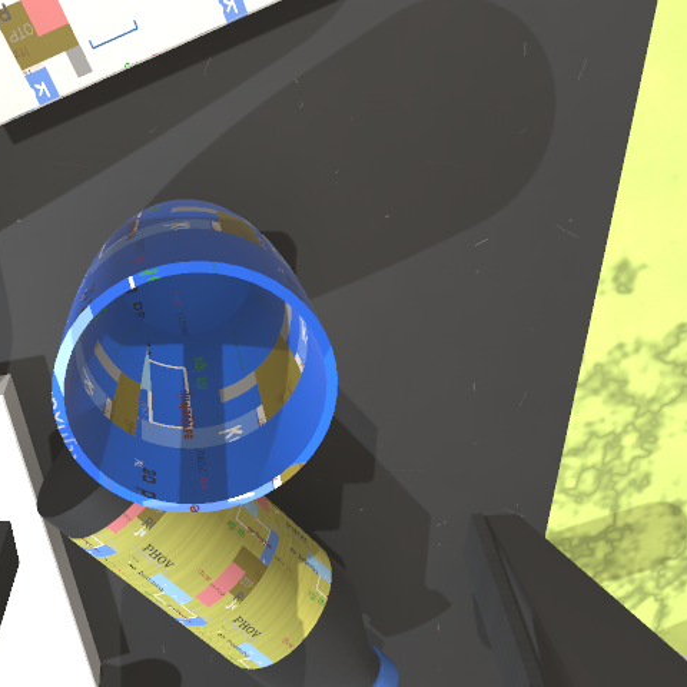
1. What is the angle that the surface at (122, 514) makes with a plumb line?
84 deg
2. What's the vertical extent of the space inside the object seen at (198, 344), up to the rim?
0.109 metres
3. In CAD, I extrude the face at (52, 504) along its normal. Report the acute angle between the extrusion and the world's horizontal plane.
0 deg
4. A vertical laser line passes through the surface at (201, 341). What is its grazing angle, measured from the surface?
14 deg
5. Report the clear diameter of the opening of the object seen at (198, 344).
0.078 metres
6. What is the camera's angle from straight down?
28 deg
